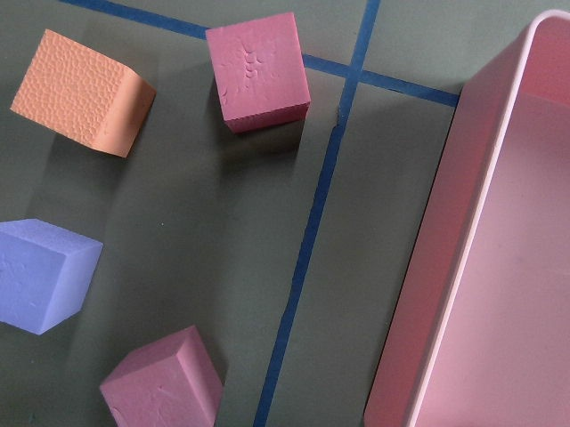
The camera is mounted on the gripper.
Guess how far pixel [119, 28] is from the lens. [cm] Answer in JSON. Answer: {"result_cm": 32.9}
What distance separates pixel [22, 337] from the camera (cm)? Answer in JSON. Answer: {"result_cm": 33.9}
In this picture, how far from the camera is the pink tray near [498, 268] (cm)? Answer in JSON. Answer: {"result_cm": 33.6}
Roughly how far is the pink tray near [498, 268] from pixel [119, 28] in the actual scene (cm)? Answer in JSON. Answer: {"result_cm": 36.3}
Tell me the distance from the viewpoint to pixel [345, 313]. [cm] Answer in JSON. Answer: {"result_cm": 34.1}
Where along the depth axis is pixel [215, 249], counting from the camera (cm)? Answer in JSON. Answer: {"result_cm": 33.7}
i need the depth for pixel [79, 275]
[cm] Answer in JSON. Answer: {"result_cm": 31.2}
